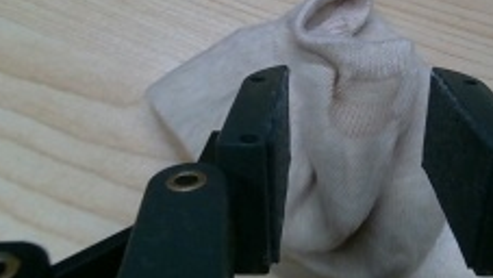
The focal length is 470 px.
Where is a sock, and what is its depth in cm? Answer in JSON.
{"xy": [363, 235], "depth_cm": 12.3}
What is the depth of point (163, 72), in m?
0.16
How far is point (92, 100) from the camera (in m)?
0.16
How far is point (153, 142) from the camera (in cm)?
14.9
